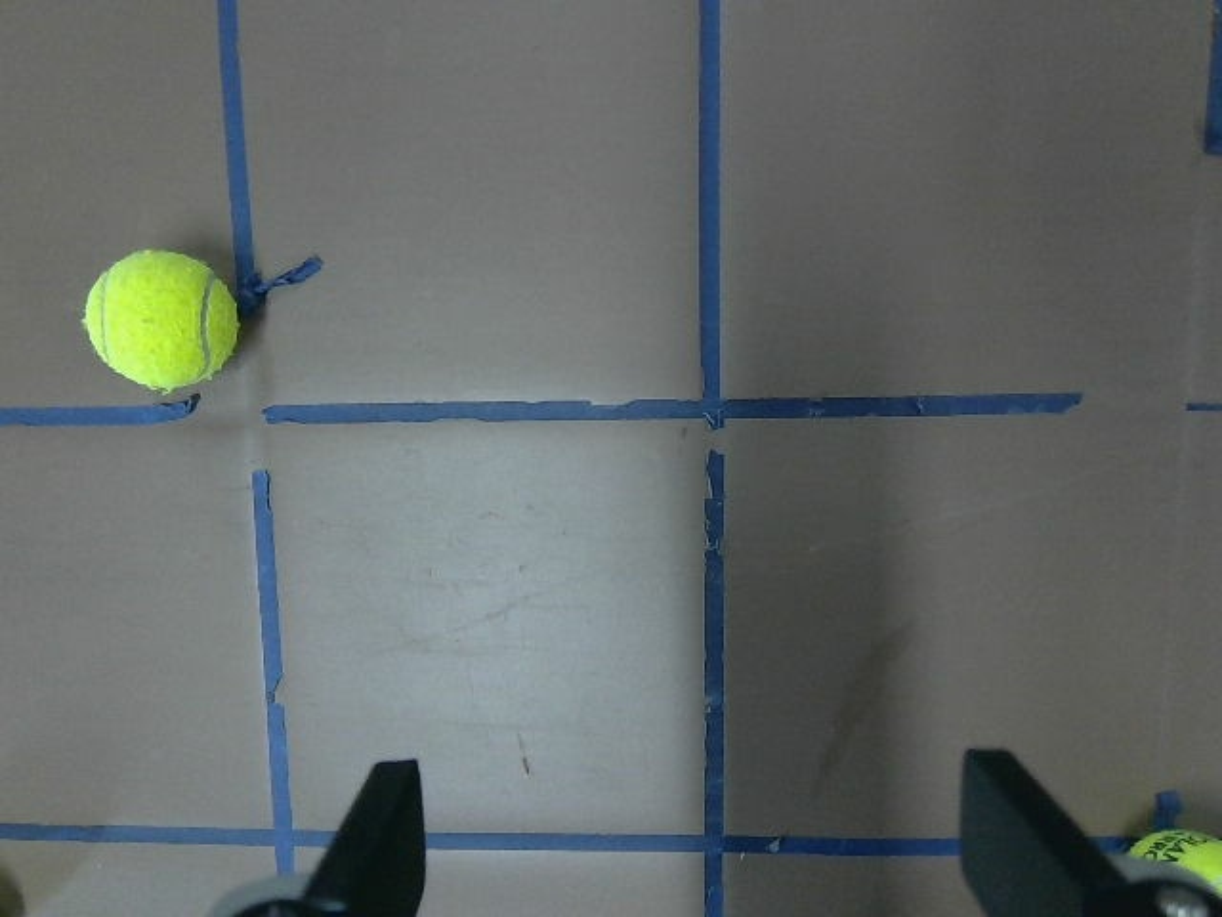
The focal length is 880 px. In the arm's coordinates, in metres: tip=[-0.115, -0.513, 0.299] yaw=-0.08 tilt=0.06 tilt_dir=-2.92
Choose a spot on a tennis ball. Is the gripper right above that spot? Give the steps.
Tennis ball: at (159, 310)
Going straight down, the gripper lands at: (671, 500)
Offset right in the image ≈ -0.234 m
Offset up in the image ≈ 0.100 m
Image right, in the arm's axes = (cos(yaw), sin(yaw)) = (cos(-0.08), sin(-0.08)) = (0.997, -0.080)
Image up, in the arm's axes = (-sin(yaw), cos(yaw)) = (0.080, 0.997)
Move = offset right · image right + offset up · image up = -0.234 · (0.997, -0.080) + 0.100 · (0.080, 0.997) = (-0.225, 0.118) m
Target = tip + move = (-0.115, -0.513) + (-0.225, 0.118) = (-0.340, -0.395) m
Length of the move = √((-0.225)² + 0.118²) = 0.254 m
Lined up (within 0.02 m)? 0.254 ≥ 0.02, so no
